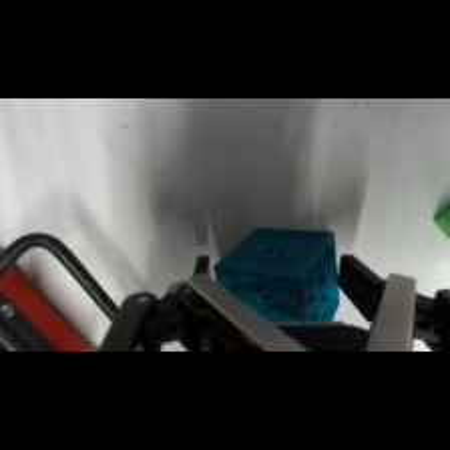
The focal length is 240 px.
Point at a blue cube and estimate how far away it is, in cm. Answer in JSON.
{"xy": [284, 276], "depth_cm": 12.6}
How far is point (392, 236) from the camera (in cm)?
18.6
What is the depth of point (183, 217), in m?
0.17
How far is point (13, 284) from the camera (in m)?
0.17
